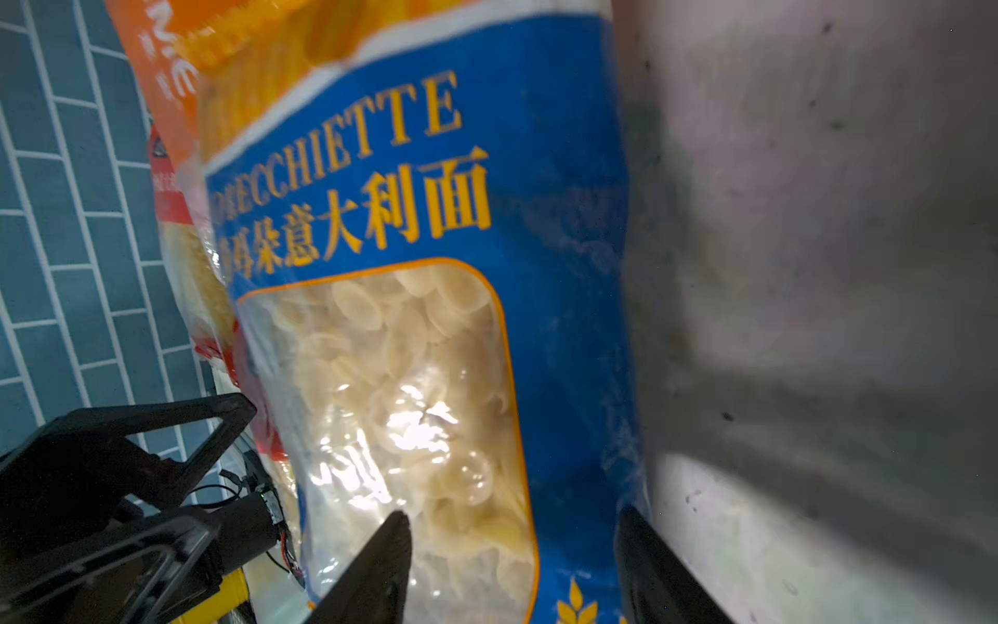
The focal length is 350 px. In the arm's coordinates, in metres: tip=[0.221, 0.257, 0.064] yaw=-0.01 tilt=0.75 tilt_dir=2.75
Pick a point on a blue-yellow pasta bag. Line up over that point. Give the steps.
Blue-yellow pasta bag: pixel (414, 152)
Spot straight below the gripper: (503, 526)
Gap right in the image ≈ -0.018 m
Gap up in the image ≈ 0.089 m
Image right, in the arm's axes = (cos(yaw), sin(yaw)) = (cos(-0.01), sin(-0.01)) = (1.000, -0.010)
Image up, in the arm's axes = (-sin(yaw), cos(yaw)) = (0.010, 1.000)
Move = gap right × image right + gap up × image up = -0.018 × (1.000, -0.010) + 0.089 × (0.010, 1.000) = (-0.017, 0.089) m
New position = tip + move = (0.221, 0.257) + (-0.017, 0.089) = (0.204, 0.346) m
Length of the move = √((-0.017)² + 0.089²) = 0.091 m
Lined up before the move (within 0.02 m)? 0.091 ≥ 0.02, so no
